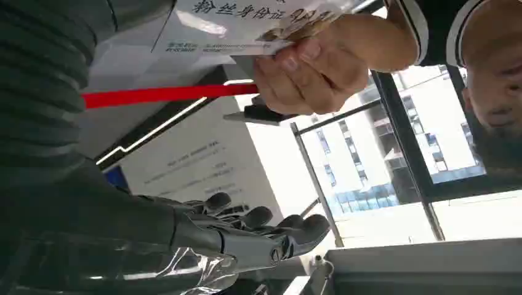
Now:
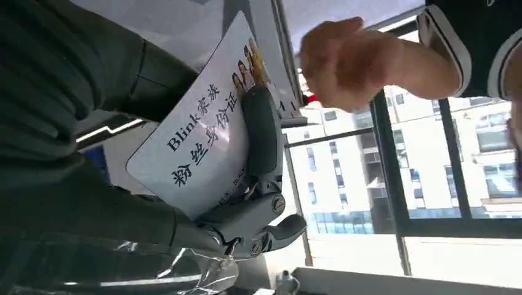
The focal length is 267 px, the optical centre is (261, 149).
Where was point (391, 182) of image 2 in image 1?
[407, 150]
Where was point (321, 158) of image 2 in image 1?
[332, 139]
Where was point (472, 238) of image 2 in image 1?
[501, 192]
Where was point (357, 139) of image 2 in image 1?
[366, 113]
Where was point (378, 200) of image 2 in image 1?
[398, 171]
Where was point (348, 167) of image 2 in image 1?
[362, 143]
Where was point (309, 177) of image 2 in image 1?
[324, 159]
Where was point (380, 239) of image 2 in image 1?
[406, 209]
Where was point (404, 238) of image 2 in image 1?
[431, 204]
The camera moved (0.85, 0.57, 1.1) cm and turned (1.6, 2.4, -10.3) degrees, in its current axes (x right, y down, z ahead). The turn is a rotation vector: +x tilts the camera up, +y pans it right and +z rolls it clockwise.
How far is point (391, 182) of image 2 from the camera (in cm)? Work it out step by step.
In image 1: (407, 150)
Lens distortion: small
With the camera's turn undone = (407, 150) rotated by (-1.6, -2.4, 10.3) degrees = (390, 182)
Disparity in x = 390 - 391 = -1 px, too small to triangulate
Depth ≈ 304.1 cm
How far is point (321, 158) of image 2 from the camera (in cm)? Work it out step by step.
In image 1: (332, 139)
Lens distortion: small
With the camera's turn undone = (332, 139) rotated by (-1.6, -2.4, 10.3) degrees = (320, 158)
Disparity in x = 320 - 321 = -1 px, too small to triangulate
Depth ≈ 361.4 cm
